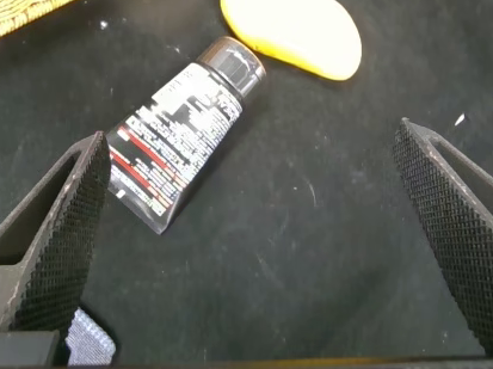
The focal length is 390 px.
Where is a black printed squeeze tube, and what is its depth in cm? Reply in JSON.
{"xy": [165, 140], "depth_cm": 25.0}
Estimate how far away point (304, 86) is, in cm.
31.5
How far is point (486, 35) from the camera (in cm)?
39.4
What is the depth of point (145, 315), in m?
0.236
